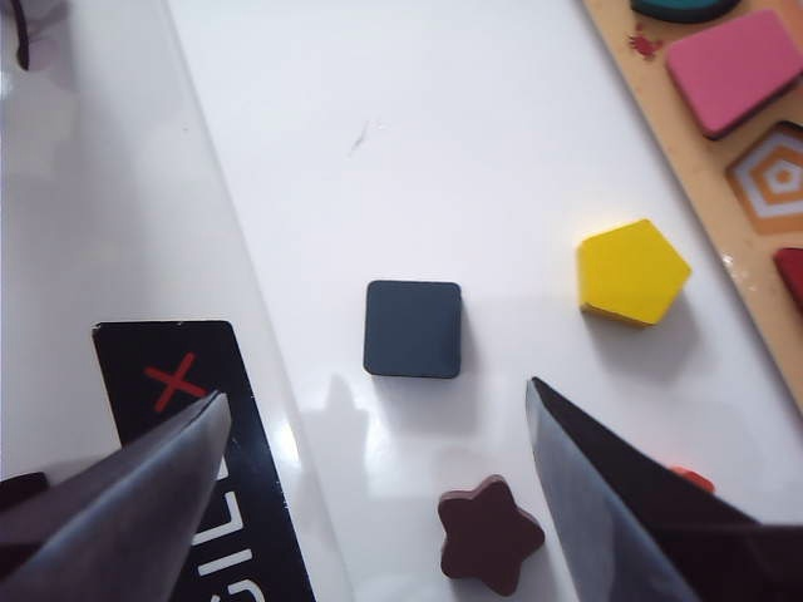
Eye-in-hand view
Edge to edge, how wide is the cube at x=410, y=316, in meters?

0.031 meters.

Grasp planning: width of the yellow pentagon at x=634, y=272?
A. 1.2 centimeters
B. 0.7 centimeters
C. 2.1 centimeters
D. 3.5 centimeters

D. 3.5 centimeters

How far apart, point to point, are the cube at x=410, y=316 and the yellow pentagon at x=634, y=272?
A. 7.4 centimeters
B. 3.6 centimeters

A. 7.4 centimeters

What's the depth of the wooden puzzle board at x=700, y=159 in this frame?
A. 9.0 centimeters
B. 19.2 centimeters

B. 19.2 centimeters

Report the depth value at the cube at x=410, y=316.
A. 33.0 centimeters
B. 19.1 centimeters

B. 19.1 centimeters

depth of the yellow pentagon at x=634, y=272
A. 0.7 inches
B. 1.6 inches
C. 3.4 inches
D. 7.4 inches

D. 7.4 inches

